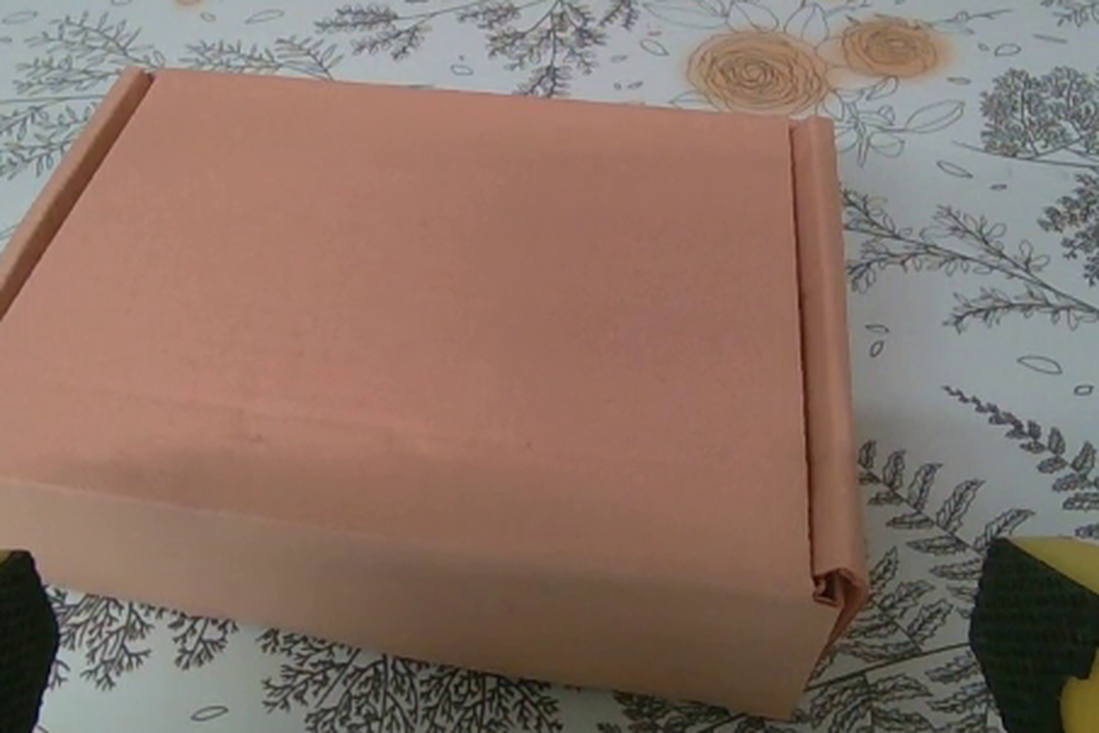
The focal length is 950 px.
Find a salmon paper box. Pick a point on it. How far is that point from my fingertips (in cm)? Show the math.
Where the fingertips would meet: at (516, 591), depth ≈ 9.3 cm
Salmon paper box: at (377, 353), depth ≈ 15.9 cm
Ahead = object depth - fingertip depth = 15.9 - 9.3 = 6.6 cm
Right of the fingertips ≈ -2.3 cm
Down from the fingertips ≈ -1.5 cm
Total distance = √(ahead² + right² + down²) = √(6.6² + (-2.3)² + (-1.5)²) = 7.1 cm
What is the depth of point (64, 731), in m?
0.16
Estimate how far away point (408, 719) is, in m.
0.16
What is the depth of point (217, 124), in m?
0.20
